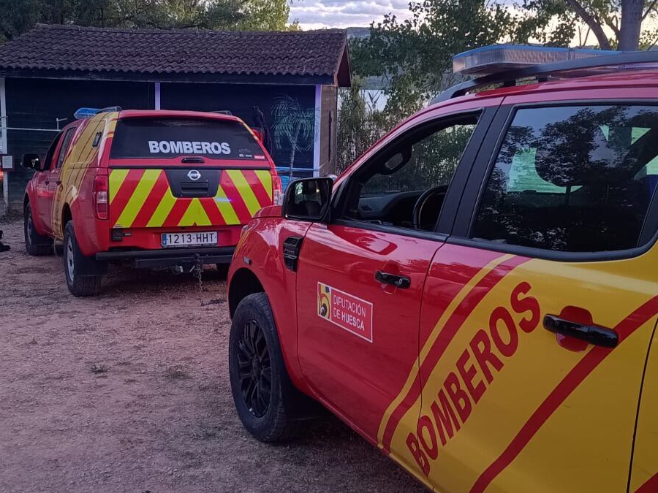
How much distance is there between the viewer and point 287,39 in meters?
16.8

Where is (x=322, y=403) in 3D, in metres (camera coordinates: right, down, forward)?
(-0.04, 0.75, 3.53)

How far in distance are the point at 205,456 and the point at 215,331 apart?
98.9 inches

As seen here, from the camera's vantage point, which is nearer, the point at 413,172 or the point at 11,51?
the point at 413,172

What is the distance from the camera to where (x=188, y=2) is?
2558 centimetres

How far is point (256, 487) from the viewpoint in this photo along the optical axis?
3508 millimetres

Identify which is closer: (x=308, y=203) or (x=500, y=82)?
(x=500, y=82)

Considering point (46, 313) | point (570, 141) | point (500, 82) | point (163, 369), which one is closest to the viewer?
point (570, 141)

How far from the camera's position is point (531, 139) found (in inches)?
96.8

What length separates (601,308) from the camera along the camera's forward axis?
1.89 m

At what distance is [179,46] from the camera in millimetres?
16321

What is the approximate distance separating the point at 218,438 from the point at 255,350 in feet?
1.74

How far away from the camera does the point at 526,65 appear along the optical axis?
2620mm

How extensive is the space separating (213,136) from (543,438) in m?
5.85

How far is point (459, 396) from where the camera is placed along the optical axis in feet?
7.85

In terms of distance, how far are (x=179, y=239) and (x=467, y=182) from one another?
4.90 m

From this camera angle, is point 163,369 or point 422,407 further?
point 163,369

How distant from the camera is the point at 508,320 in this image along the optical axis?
2.16 metres

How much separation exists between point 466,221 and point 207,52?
1427 centimetres

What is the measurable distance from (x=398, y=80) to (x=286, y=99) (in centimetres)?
272

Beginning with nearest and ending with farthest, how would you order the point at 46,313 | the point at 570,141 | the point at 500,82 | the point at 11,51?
the point at 570,141, the point at 500,82, the point at 46,313, the point at 11,51

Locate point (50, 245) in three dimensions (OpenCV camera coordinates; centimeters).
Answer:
(-400, -1, 1031)

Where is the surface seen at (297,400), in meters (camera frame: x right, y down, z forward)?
(-0.16, 0.80, 3.80)
